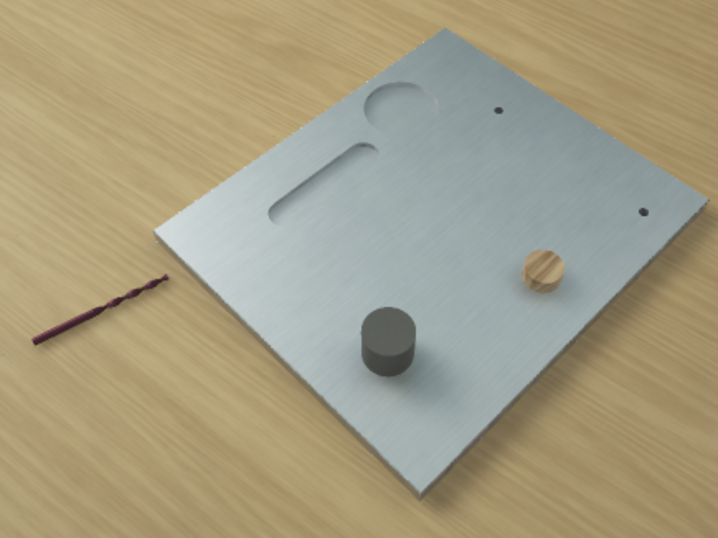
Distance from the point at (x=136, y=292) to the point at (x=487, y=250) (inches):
6.2
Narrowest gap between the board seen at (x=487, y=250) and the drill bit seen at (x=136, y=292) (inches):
0.3
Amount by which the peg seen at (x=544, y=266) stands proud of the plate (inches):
0.3
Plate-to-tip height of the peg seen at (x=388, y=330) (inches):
0.7
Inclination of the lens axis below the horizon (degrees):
57
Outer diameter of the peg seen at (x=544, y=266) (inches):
0.7
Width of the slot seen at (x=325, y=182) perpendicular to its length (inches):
0.6
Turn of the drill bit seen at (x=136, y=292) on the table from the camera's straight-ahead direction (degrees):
59
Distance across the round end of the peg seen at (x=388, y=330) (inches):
0.9
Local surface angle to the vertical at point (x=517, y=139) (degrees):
90
